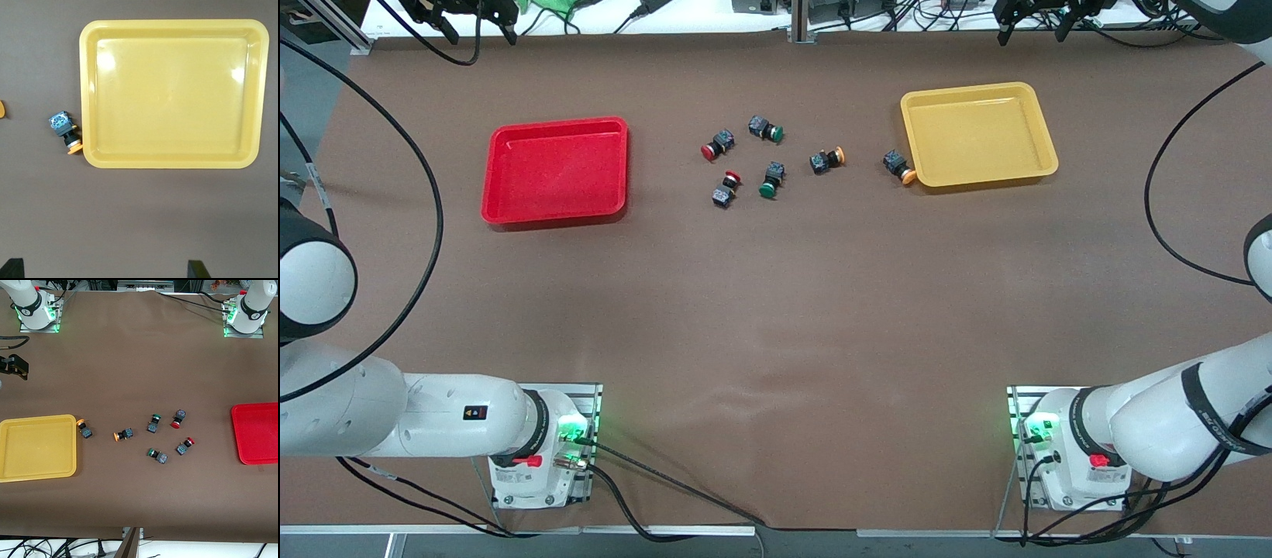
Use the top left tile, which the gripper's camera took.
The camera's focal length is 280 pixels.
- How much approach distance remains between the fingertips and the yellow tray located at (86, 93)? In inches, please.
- Roughly 14.4 inches.
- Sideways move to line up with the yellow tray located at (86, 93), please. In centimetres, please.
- Approximately 6.1 centimetres to the left.
